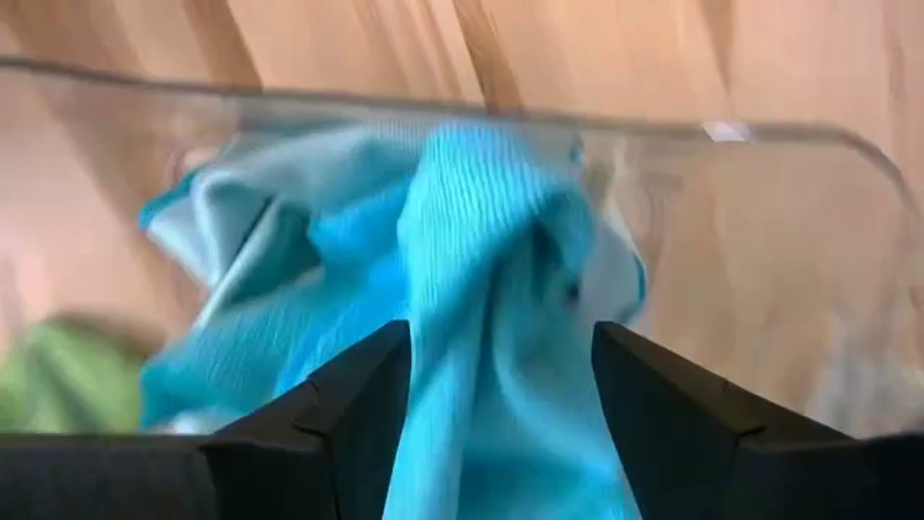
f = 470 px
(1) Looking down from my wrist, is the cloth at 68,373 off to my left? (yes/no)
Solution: yes
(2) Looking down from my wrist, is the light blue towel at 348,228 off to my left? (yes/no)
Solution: yes
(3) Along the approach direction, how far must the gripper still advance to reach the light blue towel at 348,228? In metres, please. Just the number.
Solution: 0.068
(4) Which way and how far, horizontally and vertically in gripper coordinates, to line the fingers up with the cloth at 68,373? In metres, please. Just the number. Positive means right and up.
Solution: [-0.191, -0.063]
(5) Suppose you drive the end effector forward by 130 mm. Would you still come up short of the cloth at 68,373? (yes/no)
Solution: no
